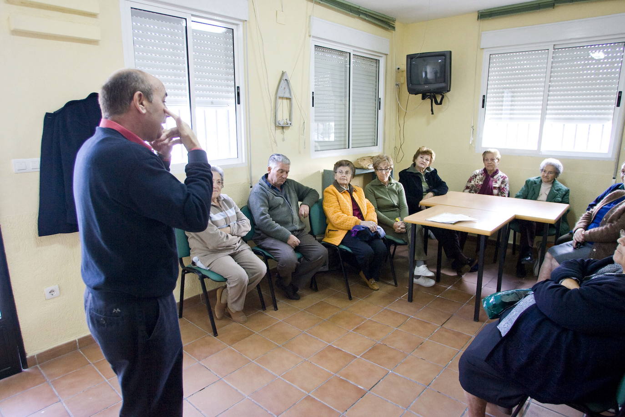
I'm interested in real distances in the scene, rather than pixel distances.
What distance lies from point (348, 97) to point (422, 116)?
1.20 meters

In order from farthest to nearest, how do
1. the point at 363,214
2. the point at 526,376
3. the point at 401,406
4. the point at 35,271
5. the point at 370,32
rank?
the point at 370,32 > the point at 363,214 > the point at 35,271 > the point at 401,406 > the point at 526,376

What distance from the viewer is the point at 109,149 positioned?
3.64 feet

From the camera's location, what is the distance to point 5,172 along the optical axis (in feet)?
7.30

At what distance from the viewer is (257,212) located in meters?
3.20

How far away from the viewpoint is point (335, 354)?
251cm

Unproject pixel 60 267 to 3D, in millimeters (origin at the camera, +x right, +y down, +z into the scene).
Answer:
(-1626, 383, 2498)

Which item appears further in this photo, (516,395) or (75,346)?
(75,346)

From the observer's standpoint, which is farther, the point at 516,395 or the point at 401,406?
the point at 401,406

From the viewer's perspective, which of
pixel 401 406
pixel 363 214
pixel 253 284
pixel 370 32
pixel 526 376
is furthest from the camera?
pixel 370 32

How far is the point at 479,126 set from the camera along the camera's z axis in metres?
4.80

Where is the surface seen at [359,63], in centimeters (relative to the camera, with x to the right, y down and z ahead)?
(58, -178, 475)

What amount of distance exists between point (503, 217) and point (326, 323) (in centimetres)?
166

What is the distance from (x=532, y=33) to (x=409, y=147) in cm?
190

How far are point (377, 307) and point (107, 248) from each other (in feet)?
7.97

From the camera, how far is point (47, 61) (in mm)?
2289

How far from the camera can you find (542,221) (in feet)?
10.3

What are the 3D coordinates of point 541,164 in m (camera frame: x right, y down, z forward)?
(2.43, -0.47, 4.10)

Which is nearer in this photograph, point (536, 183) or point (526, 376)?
point (526, 376)

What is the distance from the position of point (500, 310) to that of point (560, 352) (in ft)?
1.15

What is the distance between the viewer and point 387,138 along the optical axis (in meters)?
5.33

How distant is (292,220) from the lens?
345cm

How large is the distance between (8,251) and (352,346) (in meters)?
2.20
